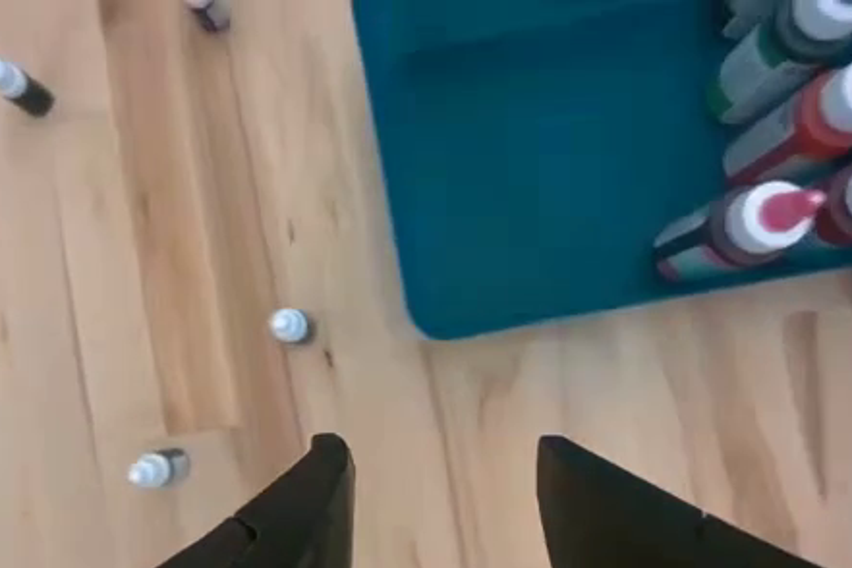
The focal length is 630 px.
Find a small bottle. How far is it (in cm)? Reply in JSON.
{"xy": [837, 113], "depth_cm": 25.7}
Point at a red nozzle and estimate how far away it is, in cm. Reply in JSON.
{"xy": [791, 209], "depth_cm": 24.4}
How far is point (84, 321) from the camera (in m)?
0.371
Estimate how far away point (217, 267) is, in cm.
36.7
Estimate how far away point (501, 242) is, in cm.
35.5
